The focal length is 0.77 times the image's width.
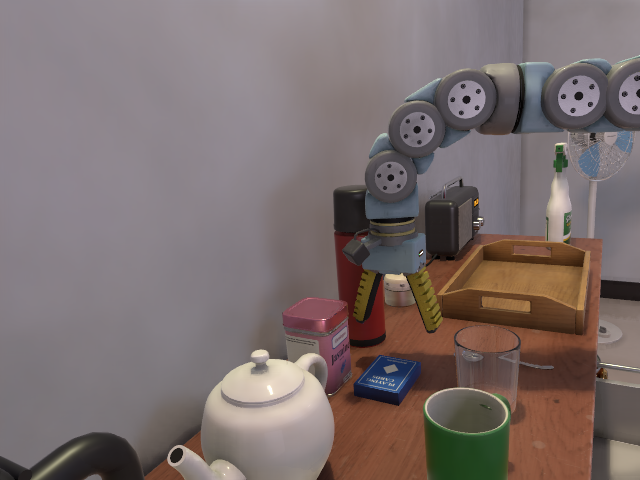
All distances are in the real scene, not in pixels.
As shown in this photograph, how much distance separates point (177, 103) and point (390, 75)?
0.70 m

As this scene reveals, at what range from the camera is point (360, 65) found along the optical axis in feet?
3.35

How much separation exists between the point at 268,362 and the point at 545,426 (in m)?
0.34

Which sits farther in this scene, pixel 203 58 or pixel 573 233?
pixel 573 233

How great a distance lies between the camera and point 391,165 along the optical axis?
0.64 metres

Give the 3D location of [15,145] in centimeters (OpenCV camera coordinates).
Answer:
(-26.6, -8.3, 43.3)

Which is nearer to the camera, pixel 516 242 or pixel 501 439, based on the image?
pixel 501 439

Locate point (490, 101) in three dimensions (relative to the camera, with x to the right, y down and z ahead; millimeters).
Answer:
(208, -169, 605)

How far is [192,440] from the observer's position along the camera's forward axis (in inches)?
24.33

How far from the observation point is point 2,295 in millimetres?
430

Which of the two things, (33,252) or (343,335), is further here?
(343,335)

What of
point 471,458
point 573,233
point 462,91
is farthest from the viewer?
point 573,233

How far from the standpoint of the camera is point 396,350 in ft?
2.65

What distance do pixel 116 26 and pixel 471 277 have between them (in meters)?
0.85

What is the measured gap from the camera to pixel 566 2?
105.87 inches

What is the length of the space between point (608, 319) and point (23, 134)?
2923mm

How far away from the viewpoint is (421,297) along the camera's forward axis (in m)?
0.69

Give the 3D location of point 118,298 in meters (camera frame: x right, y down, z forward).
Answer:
(-0.217, 0.063, 0.534)

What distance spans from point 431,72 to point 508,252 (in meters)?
0.58

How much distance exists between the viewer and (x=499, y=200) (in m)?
2.46

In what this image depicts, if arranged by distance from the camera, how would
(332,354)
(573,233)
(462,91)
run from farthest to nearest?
(573,233), (332,354), (462,91)

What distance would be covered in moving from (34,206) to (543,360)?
692 millimetres

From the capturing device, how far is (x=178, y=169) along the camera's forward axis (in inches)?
23.60
